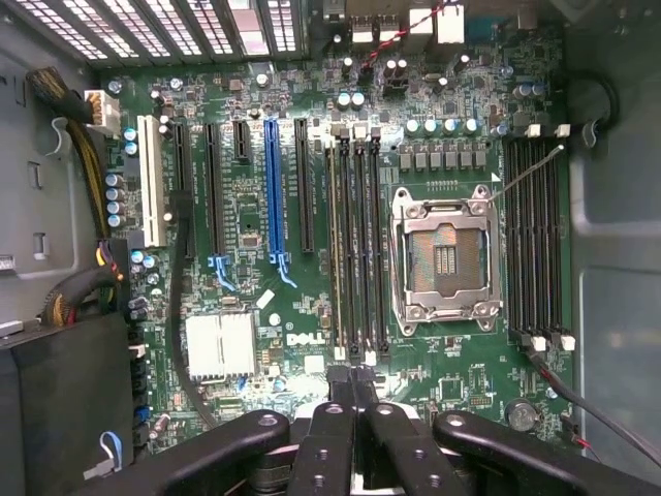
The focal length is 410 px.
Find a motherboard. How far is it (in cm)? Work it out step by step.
Pixel: (356, 238)
Edge pixels: (132, 250), (567, 233)
Apparent size = √((567 − 132)² + (250 − 233)²) = 435 px
Physical size ≈ 30.5 cm
Depth = focal length × physical size / apparent size = 410 × 30.5 / 435 = 28.7 cm
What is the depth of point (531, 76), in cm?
28.5
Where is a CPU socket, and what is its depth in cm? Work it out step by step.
Pixel: (444, 240)
Edge pixels: (441, 199), (448, 320)
Apparent size = √((448 − 441)² + (320 − 199)²) = 121 px
Physical size ≈ 8.4 cm
Depth = focal length × physical size / apparent size = 410 × 8.4 / 121 = 28.5 cm
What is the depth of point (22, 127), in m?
0.212
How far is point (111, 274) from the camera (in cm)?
22.9
